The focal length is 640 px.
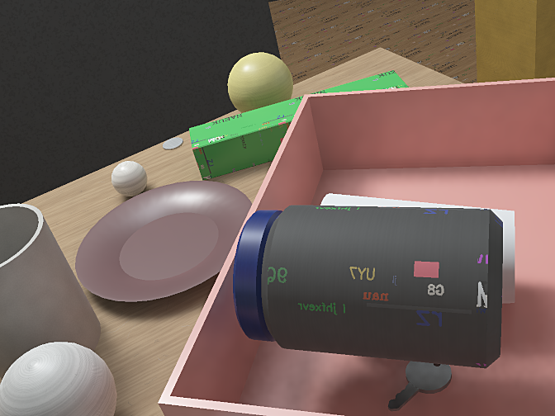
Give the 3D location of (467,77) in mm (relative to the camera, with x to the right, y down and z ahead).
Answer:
(734, -507, 2501)

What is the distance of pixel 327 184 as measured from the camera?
1.779ft

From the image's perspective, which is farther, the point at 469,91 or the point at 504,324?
the point at 469,91

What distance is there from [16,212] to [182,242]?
135 millimetres

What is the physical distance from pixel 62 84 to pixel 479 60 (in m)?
1.56

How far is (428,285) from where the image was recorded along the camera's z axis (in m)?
0.28

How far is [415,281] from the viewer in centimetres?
28.5

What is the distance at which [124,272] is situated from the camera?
0.50 m

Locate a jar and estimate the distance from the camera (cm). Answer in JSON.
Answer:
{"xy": [373, 281], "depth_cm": 29.1}

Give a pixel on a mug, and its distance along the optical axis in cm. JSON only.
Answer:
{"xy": [2, 294], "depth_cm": 38.1}

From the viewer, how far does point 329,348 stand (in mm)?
315

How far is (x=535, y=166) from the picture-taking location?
0.50 m

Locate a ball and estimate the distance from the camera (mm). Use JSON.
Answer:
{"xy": [129, 178], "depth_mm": 577}

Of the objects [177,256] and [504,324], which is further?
[177,256]

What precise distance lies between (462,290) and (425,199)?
0.744ft

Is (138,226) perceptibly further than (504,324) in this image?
Yes

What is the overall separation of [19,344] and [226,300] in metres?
0.14

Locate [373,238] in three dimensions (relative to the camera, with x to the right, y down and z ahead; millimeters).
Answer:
(45, 14, 298)

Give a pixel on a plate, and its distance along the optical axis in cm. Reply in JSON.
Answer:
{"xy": [162, 241], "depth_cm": 52.5}

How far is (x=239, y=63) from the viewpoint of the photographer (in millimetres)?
634

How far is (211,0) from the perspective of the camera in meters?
0.96
